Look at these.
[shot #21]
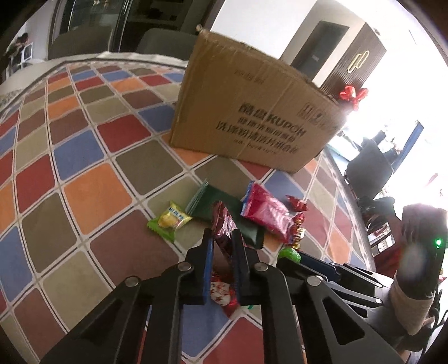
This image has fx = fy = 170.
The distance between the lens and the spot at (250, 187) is 21 cm.
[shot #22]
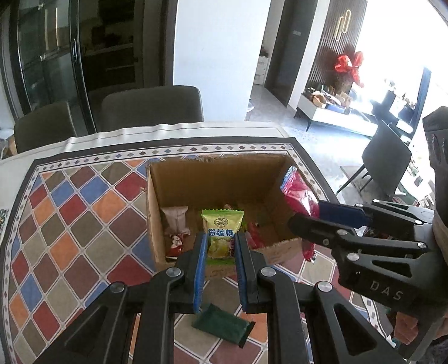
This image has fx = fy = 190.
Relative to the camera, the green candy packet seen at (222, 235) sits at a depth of 12 cm.
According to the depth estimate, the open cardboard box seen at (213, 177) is 30 cm from the camera.
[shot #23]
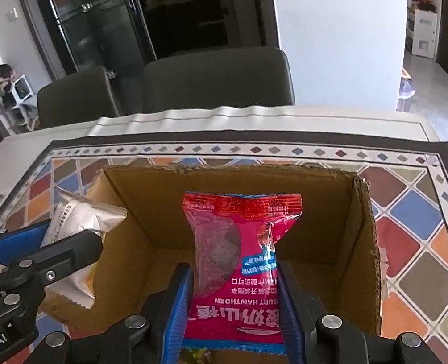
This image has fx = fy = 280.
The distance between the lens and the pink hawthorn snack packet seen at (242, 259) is 10 cm.
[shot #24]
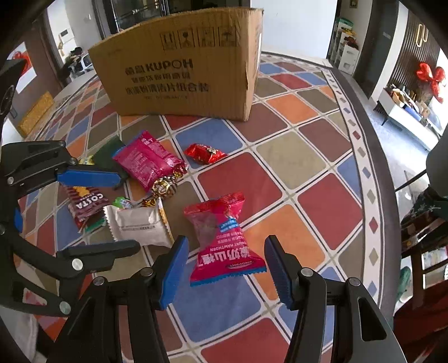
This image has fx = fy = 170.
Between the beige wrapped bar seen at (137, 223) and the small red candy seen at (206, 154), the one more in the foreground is the beige wrapped bar.
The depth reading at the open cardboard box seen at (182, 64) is 15 cm.
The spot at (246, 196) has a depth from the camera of 17 cm.
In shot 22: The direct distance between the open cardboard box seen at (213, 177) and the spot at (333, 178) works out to 182 cm.
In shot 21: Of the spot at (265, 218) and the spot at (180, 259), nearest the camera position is the spot at (180, 259).
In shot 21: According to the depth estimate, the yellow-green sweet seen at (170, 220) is 15 cm from the camera.
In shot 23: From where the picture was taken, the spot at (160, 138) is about 56 cm away.
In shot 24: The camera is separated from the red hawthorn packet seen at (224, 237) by 12 cm.
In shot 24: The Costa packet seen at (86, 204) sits 15 cm from the camera.
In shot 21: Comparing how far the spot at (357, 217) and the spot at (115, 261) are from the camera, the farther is the spot at (357, 217).
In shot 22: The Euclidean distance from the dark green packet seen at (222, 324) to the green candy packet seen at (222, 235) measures 22 cm.
